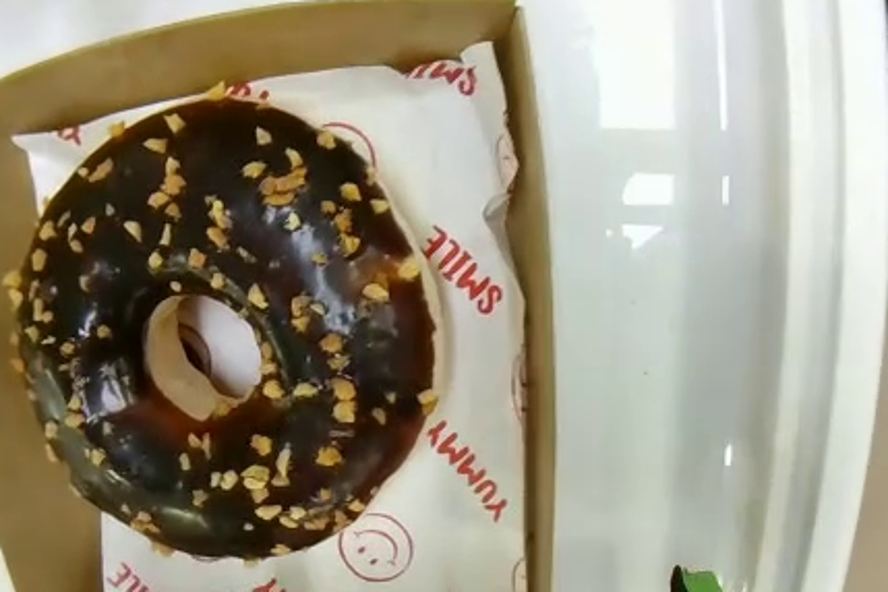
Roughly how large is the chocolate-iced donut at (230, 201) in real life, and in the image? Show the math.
True span: about 8.8 cm
Edge pixels: (153, 116), (302, 548)
Apparent span = sqrt((302 - 153)^2 + (548 - 116)^2) = 457 px
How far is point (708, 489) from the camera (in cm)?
15.1
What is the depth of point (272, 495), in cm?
13.5
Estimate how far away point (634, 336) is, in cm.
14.7
